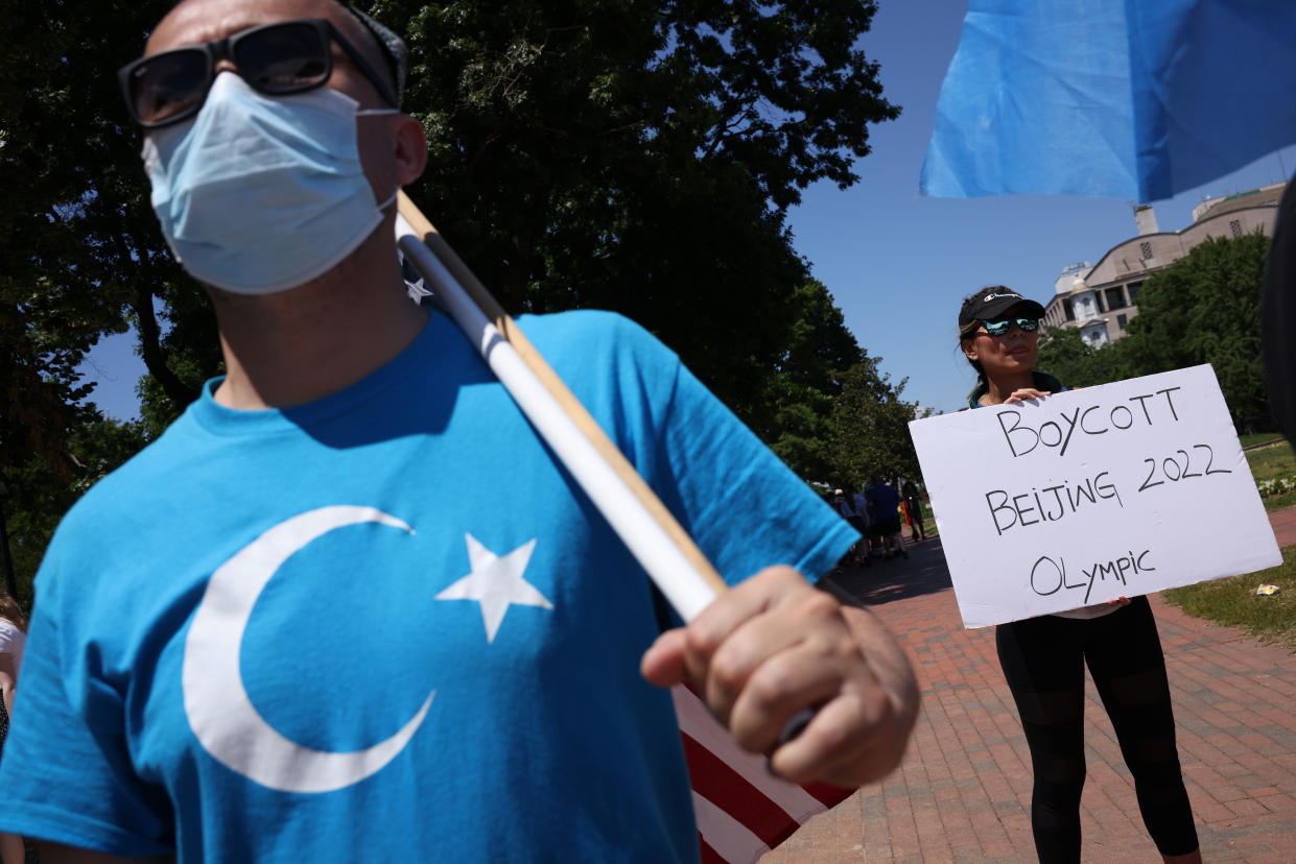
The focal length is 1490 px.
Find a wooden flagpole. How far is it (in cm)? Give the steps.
Position in the image: (564, 422)
Endpoints: (397, 199), (704, 604)
Size in the image = √((704 - 397)² + (604 - 199)²) = 508 px
Real size ≈ 27.4 cm
Distance = focal length · real size / size in the image = 1490 · 27.4 / 508 = 80.4 cm
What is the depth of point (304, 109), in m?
0.921
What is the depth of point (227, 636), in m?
0.827
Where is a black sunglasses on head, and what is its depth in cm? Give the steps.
Position in the image: (249, 57)
Endpoints: (122, 91), (355, 49)
Size in the image = √((355 - 122)² + (91 - 49)²) = 237 px
Real size ≈ 14.6 cm
Distance = focal length · real size / size in the image = 1490 · 14.6 / 237 = 91.8 cm
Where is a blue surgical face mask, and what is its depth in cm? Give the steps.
Position in the image: (262, 187)
Endpoints: (154, 197), (394, 194)
Size in the image = √((394 - 154)² + (197 - 194)²) = 240 px
Real size ≈ 14.6 cm
Distance = focal length · real size / size in the image = 1490 · 14.6 / 240 = 90.6 cm
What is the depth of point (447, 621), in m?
0.812
